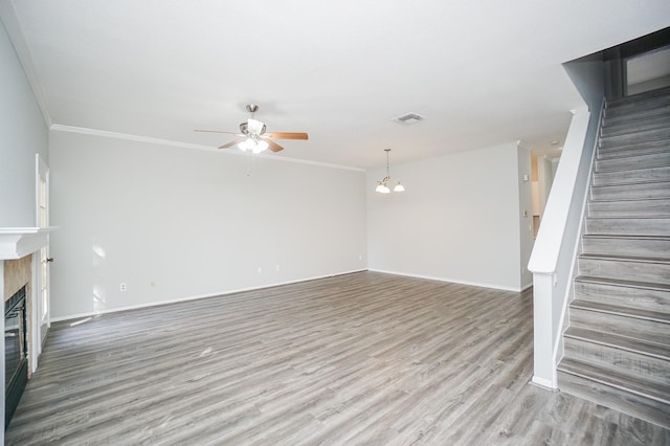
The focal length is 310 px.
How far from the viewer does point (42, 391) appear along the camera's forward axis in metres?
2.63

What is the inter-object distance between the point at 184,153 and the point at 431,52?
4.54 meters

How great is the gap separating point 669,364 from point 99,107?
6.01 metres

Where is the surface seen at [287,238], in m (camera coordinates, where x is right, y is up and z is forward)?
(-1.06, -0.34, 6.84)

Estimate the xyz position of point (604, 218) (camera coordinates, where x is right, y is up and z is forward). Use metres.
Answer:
(2.99, 0.05, 3.40)

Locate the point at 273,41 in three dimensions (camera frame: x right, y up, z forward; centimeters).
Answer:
(-49, 144, 243)

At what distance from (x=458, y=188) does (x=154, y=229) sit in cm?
589

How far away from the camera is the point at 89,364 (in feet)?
10.2

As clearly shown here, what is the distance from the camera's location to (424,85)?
3230 mm

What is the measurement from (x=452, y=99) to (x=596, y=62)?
2.48 m

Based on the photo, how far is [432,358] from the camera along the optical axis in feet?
10.2

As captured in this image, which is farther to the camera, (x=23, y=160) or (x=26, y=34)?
(x=23, y=160)

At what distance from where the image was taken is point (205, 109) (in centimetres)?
380

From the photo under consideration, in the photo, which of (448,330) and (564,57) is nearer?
(564,57)

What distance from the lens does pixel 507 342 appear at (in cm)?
344

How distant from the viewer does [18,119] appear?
2502mm

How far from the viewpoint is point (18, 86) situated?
2492 mm

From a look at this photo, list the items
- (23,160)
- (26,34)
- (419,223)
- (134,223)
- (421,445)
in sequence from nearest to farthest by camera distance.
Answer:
1. (421,445)
2. (26,34)
3. (23,160)
4. (134,223)
5. (419,223)

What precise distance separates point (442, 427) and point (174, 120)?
4614 millimetres

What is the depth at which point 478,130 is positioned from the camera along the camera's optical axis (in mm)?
4891

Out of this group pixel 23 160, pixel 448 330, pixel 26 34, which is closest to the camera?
pixel 26 34

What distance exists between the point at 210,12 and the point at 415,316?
413 centimetres

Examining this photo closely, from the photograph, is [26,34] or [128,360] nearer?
[26,34]
